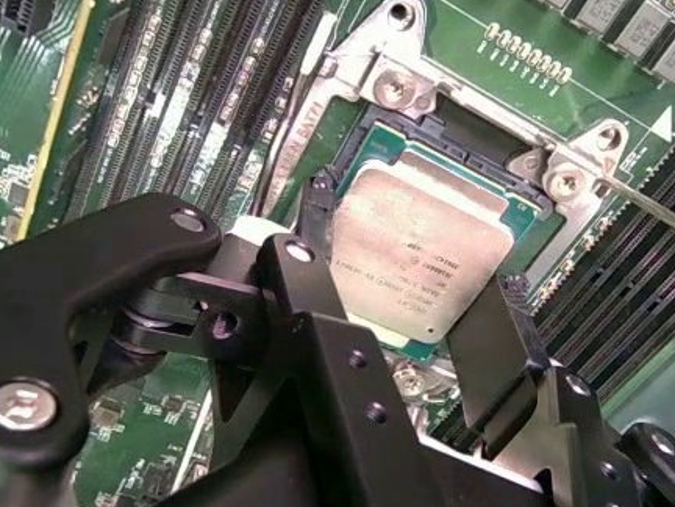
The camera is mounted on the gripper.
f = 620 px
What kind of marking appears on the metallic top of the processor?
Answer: Several lines of small dark printed text appear on its metallic top.
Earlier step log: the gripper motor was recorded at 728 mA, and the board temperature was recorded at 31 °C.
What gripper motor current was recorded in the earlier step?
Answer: The recorded gripper motor current was 728 mA.
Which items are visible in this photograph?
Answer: The photograph shows a processor, a metal socket frame, a green circuit board, memory slots, screws and a black gripper.
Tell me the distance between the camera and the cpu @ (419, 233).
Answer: 5.7 inches
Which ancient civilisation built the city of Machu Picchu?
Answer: The Inca civilisation
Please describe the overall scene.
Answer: A black mechanical gripper is positioned around a processor at its socket on a green circuit board. Rows of dark slots lie on either side of the socket, and a metal frame with screws surrounds it.
